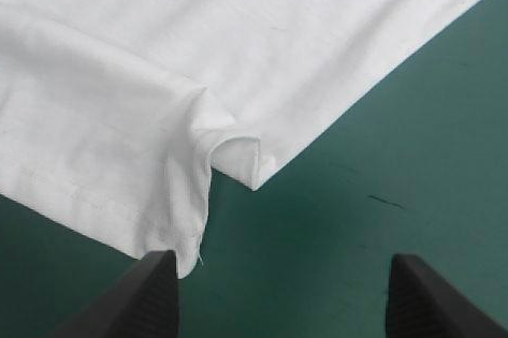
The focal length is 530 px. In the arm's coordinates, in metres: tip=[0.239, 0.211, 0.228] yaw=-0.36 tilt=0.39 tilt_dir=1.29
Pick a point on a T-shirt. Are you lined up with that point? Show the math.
T-shirt: at (149, 26)
Where the gripper would land: (287, 223)
Offset right in the image ≈ -0.072 m
Offset up in the image ≈ 0.098 m
Image right, in the arm's axes = (cos(yaw), sin(yaw)) = (cos(-0.36), sin(-0.36)) = (0.936, -0.352)
Image up, in the arm's axes = (-sin(yaw), cos(yaw)) = (0.352, 0.936)
Move = offset right × image right + offset up × image up = -0.072 × (0.936, -0.352) + 0.098 × (0.352, 0.936) = (-0.033, 0.117) m
Goal = tip + move = (0.239, 0.211) + (-0.033, 0.117) = (0.206, 0.328) m
Distance to move = √((-0.033)² + 0.117²) = 0.122 m
Lined up (within 0.02 m)? 0.122 ≥ 0.02, so no
